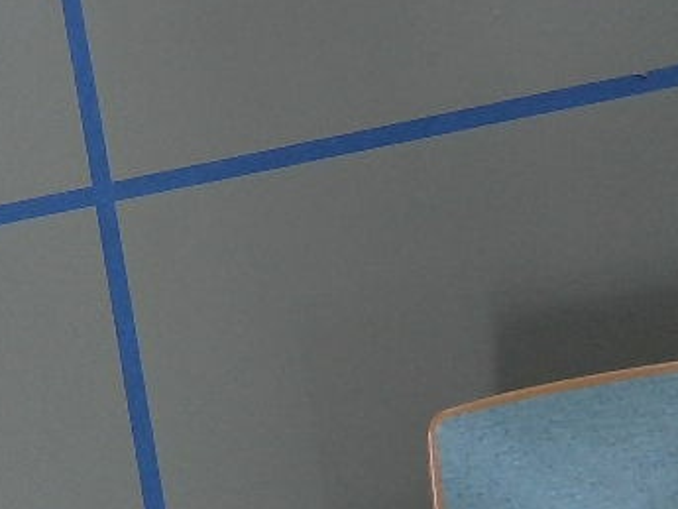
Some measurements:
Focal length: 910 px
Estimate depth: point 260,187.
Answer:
It's about 17.8 in away.
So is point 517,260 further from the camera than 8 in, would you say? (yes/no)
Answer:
yes
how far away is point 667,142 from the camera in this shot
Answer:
Somewhere near 17.6 in.
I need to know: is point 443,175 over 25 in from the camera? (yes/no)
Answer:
no
